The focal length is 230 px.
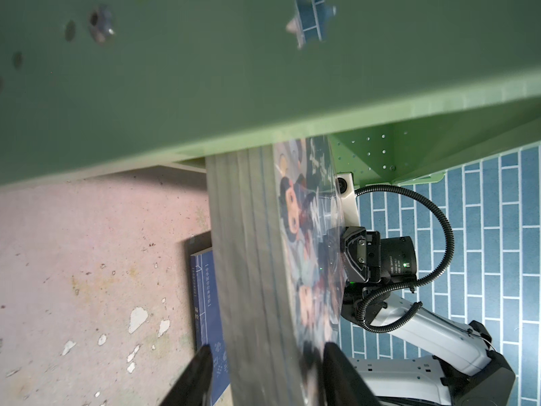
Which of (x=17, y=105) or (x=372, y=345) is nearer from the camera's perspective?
(x=17, y=105)

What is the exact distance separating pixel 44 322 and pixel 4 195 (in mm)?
76

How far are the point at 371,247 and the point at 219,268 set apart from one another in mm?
249

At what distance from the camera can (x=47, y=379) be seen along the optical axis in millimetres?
135

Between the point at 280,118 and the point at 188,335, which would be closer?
the point at 280,118

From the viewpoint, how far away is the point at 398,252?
1.022 ft

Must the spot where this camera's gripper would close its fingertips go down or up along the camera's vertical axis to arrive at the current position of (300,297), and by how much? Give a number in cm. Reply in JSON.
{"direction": "up", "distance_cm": 2.8}

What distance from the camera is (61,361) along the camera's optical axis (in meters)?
0.143

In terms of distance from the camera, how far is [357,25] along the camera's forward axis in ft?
0.152

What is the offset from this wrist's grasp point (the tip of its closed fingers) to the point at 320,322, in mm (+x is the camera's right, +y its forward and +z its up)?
(24, 6, 10)

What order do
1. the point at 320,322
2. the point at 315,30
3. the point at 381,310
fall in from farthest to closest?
the point at 381,310 > the point at 320,322 > the point at 315,30

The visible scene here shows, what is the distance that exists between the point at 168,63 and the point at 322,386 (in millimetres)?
113

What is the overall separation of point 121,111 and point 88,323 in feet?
0.558

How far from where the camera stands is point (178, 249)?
0.254 meters

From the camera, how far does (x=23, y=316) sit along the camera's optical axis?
129 mm

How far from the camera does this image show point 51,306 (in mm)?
142

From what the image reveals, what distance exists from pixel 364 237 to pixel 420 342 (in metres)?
0.219

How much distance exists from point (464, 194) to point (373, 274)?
0.601 m

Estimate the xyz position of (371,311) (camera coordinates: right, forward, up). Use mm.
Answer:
(157, 344, -158)

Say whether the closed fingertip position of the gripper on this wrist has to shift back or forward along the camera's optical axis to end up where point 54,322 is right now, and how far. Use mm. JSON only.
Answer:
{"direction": "forward", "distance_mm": 53}

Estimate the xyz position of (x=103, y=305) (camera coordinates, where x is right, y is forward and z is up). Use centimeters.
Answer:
(-13.2, 17.3, -7.6)

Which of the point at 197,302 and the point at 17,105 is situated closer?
the point at 17,105

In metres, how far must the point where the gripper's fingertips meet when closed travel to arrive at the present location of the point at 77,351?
0.155

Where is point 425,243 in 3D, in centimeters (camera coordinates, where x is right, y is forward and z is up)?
(48.2, 70.8, -12.1)

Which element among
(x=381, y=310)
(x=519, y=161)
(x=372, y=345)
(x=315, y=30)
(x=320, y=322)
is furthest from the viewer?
(x=372, y=345)

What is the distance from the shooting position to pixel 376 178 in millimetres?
495

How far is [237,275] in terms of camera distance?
70 mm
